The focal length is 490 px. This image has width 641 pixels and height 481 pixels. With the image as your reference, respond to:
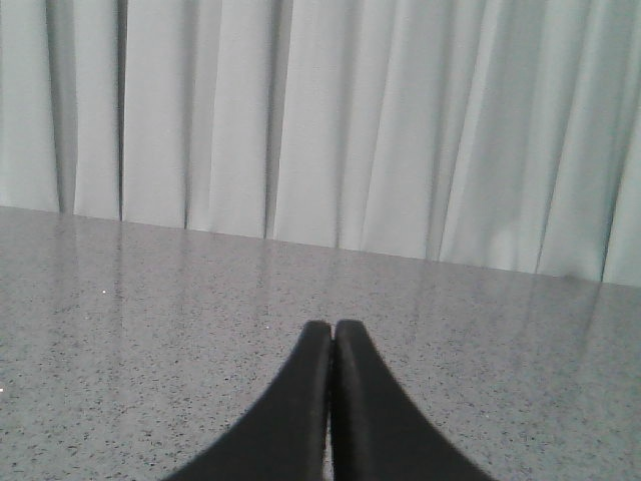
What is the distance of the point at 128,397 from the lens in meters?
0.359

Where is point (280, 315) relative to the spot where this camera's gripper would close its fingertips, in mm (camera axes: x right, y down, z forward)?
(-29, 69, 390)

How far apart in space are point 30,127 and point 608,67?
879mm

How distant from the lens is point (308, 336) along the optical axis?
104mm

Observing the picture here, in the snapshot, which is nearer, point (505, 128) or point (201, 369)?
point (201, 369)

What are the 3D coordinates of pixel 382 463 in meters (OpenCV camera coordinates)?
(0.010, 0.032, 0.065)

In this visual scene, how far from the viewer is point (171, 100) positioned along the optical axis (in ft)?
2.537

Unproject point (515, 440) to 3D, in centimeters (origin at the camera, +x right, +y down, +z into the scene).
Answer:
(14.3, 15.3, 34.6)

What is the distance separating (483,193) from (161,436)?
22.62 inches

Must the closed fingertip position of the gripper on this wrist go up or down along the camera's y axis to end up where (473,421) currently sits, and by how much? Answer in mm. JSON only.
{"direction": "down", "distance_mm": 117}

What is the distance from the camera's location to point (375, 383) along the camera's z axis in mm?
88

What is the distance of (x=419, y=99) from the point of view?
0.717 meters

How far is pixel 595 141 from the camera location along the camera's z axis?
2.317ft

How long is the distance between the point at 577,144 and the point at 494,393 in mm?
450

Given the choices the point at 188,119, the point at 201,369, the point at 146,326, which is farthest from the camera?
the point at 188,119

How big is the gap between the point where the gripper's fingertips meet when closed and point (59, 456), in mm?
258

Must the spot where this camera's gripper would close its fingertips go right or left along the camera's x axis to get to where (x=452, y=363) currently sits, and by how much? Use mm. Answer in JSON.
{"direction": "right", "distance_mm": 128}

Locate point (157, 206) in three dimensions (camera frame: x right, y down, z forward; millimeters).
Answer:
(-244, -20, 802)

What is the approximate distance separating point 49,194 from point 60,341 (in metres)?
0.480

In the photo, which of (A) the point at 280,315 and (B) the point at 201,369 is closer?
(B) the point at 201,369

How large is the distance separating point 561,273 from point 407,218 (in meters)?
0.242

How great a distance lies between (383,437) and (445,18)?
0.721 metres

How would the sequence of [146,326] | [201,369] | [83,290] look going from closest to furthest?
[201,369], [146,326], [83,290]

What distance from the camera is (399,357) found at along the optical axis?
17.66 inches

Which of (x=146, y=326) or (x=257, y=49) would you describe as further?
(x=257, y=49)

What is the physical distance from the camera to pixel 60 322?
0.467m

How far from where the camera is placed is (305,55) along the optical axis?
0.723 meters
